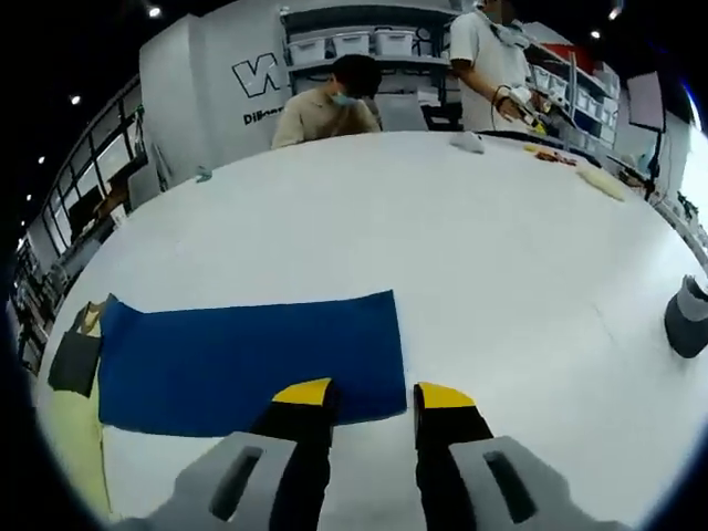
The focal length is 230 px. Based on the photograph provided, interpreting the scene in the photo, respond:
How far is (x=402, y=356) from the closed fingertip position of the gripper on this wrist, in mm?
19

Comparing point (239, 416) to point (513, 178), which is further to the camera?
point (513, 178)

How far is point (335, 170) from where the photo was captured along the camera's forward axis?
422 millimetres

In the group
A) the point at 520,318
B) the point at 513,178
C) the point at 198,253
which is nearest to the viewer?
the point at 520,318

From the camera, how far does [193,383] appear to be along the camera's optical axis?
12.8 cm

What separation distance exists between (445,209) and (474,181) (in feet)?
0.439

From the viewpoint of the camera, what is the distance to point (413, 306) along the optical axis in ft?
0.569

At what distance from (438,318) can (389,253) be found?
8.3 centimetres

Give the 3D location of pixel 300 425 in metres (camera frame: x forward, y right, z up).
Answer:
(0.069, -0.023, -0.053)

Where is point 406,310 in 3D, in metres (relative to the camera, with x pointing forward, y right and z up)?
(0.172, 0.031, -0.025)

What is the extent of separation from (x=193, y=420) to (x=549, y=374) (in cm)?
25.3

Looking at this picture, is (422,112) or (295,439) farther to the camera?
(422,112)

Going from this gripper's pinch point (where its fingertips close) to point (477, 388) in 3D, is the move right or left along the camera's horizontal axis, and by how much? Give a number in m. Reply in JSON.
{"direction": "right", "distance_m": 0.058}

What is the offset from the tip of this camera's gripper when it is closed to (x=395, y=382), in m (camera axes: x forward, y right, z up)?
(0.002, 0.007, -0.008)

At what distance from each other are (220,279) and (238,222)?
5.08 inches

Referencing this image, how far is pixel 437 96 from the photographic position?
5.447ft

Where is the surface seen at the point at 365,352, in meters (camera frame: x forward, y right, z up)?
(0.146, 0.000, -0.049)

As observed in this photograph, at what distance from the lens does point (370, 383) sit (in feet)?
0.430

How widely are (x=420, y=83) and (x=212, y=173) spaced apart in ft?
7.092

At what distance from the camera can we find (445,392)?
0.093 metres

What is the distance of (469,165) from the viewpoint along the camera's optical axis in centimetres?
41.6

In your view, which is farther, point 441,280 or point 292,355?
point 441,280

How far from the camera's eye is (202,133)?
156.9 cm

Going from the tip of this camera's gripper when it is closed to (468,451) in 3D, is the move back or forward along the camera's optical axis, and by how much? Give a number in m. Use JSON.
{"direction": "back", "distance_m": 0.076}

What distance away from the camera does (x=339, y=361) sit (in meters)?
0.143

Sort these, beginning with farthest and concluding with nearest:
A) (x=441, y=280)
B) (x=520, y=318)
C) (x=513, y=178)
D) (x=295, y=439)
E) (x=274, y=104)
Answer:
(x=274, y=104)
(x=513, y=178)
(x=441, y=280)
(x=520, y=318)
(x=295, y=439)

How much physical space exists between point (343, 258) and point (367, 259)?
0.077 feet
